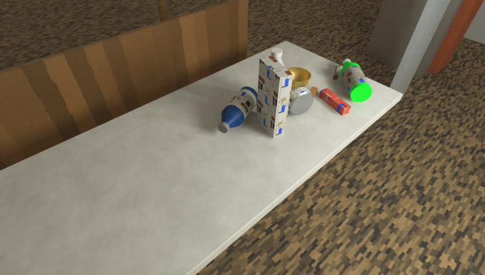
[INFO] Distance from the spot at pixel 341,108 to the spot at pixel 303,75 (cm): 20.3
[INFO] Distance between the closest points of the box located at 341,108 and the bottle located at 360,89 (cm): 3.9
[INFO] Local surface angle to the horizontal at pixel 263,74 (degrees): 90
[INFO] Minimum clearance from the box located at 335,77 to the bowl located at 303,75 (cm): 9.8
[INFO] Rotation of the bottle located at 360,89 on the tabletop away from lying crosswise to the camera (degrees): 89
